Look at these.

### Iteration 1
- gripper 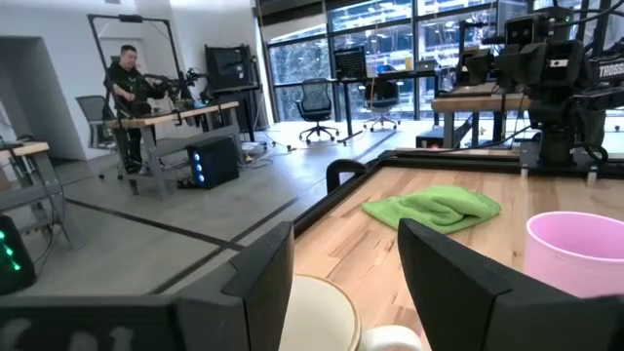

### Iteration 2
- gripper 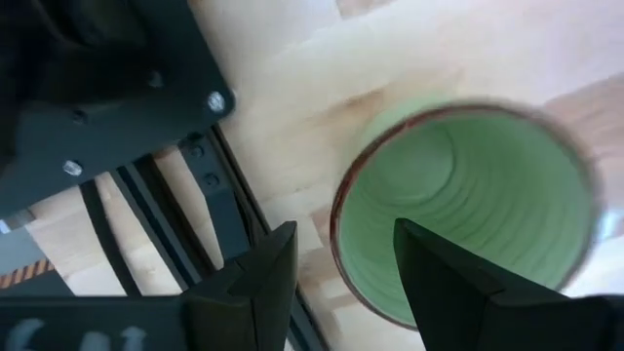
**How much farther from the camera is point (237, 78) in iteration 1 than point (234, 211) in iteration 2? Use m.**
4.30

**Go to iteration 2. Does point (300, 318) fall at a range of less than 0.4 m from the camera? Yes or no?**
Yes

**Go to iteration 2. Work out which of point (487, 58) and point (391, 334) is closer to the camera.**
point (487, 58)

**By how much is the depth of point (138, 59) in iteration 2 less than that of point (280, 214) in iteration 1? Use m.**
2.48

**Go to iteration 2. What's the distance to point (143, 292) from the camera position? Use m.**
0.26

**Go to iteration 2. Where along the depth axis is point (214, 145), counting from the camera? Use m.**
0.20

